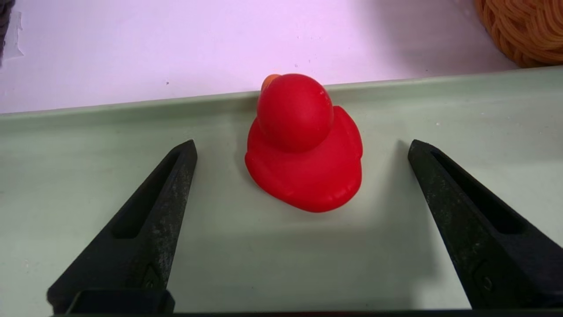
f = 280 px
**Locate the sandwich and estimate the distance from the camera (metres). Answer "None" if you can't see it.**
None

**Is there a red rubber duck in view? True or false?**
True

**depth from camera for the green tray near (88, 184)
Use a full sentence. Answer "None" if you can't see it.**
In camera coordinates, the green tray near (88, 184) has a depth of 0.130 meters.

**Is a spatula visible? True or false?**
False

